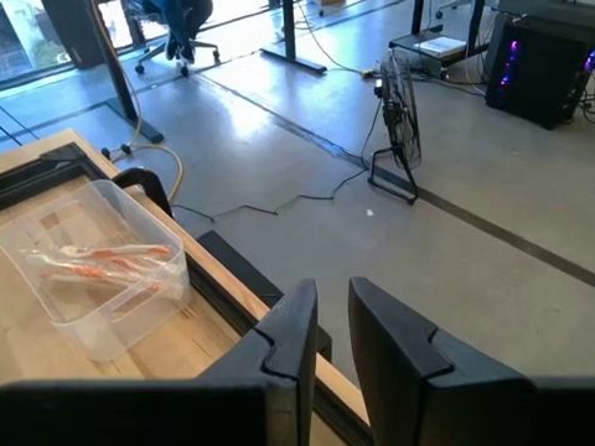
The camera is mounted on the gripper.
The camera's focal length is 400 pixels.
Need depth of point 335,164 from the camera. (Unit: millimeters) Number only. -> 2200
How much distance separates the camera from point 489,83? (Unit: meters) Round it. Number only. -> 2.58
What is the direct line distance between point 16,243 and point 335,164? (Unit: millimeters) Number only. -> 1850
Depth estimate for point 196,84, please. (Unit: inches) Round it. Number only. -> 124
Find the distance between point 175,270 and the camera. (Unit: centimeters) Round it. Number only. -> 42
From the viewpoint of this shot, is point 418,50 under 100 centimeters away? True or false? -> false
